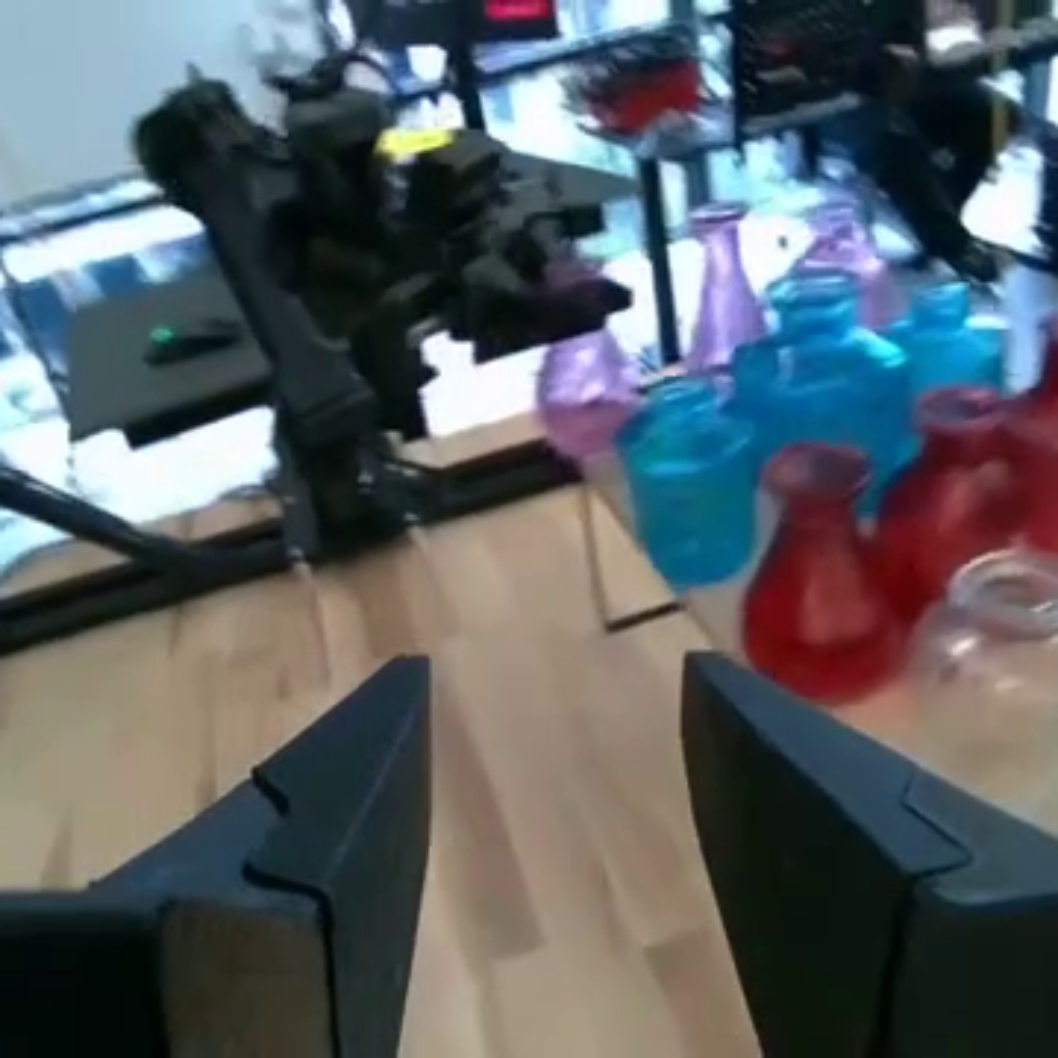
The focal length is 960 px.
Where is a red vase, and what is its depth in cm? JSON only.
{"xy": [821, 630], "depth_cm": 37.4}
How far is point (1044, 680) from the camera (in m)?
0.380
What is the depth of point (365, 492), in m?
0.864
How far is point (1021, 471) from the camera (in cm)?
37.1
